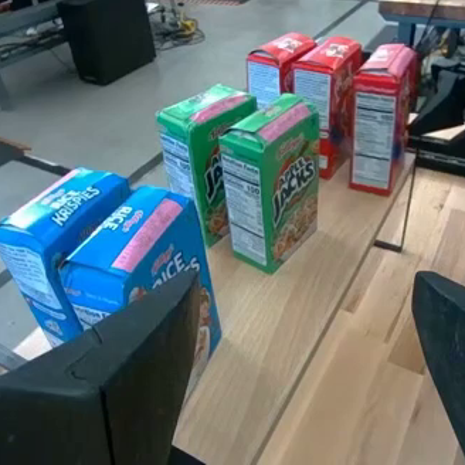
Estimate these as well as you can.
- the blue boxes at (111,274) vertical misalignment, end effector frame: 45 mm down
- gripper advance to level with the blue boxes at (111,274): 96 mm
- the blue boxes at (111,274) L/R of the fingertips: left
